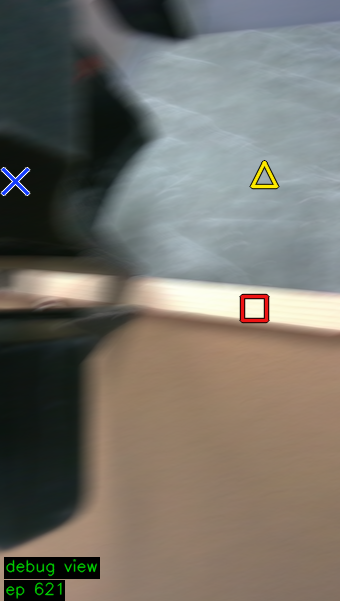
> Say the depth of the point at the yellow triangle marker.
31.4cm
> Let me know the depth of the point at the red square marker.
14.4cm
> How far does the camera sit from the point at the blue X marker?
4.0cm
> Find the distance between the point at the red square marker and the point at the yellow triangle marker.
22.5cm
